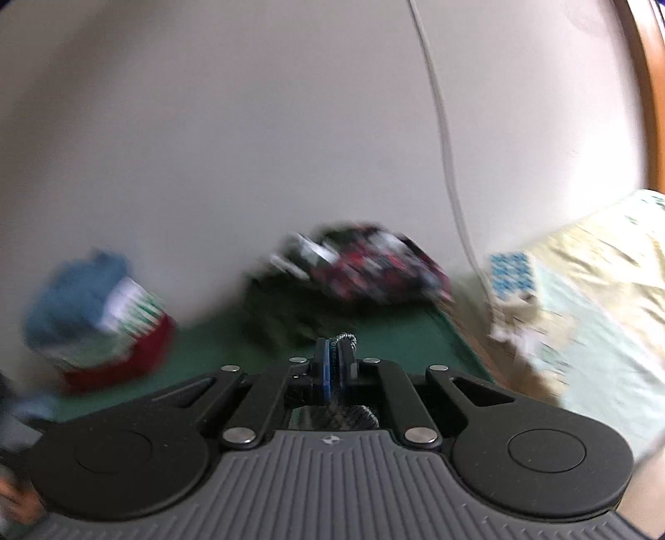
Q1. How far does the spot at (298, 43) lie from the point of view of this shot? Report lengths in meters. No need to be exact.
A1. 0.40 m

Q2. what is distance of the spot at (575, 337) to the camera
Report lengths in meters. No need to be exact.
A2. 0.33 m

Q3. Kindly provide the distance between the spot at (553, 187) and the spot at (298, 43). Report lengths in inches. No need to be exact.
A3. 23 in

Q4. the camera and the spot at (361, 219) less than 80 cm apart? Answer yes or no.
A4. yes

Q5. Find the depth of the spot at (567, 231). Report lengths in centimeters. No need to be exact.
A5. 53 cm

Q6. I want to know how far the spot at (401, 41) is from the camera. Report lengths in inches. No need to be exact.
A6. 16 in

